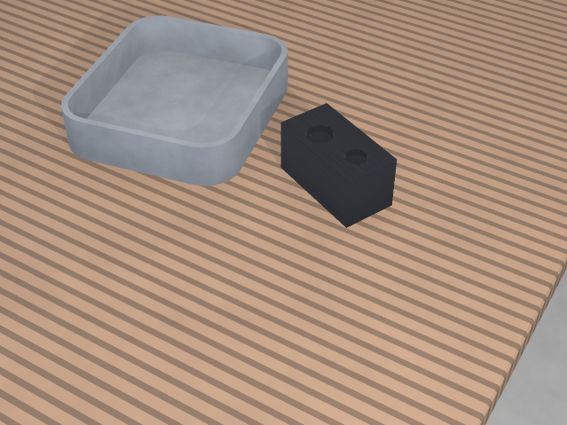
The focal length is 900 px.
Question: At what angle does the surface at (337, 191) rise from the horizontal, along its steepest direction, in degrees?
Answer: 90

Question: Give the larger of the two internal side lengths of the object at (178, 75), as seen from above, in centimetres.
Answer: 18.5

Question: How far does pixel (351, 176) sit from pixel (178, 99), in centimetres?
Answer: 24.4

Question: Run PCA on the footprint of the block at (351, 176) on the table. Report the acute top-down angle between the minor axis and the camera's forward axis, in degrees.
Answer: 55

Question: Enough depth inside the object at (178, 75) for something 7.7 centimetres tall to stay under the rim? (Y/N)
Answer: N

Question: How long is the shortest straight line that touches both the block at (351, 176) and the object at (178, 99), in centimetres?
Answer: 3.5

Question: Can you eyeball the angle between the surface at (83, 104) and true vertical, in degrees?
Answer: 0

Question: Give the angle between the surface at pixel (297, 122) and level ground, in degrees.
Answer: 0

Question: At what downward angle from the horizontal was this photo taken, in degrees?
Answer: 43

